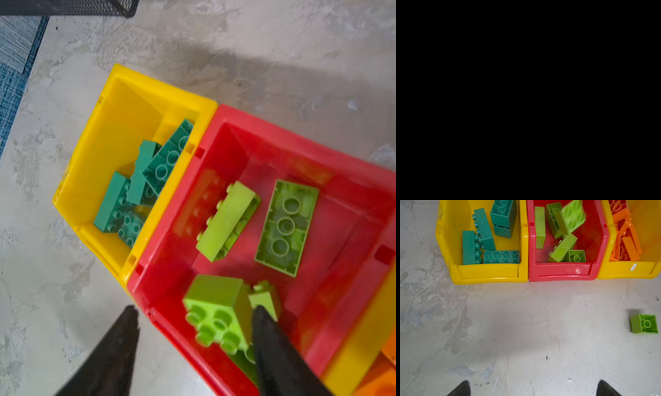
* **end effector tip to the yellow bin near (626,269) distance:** 245 mm
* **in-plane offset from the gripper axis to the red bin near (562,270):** right 50 mm, up 49 mm
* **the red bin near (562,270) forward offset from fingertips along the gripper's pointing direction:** 159 mm
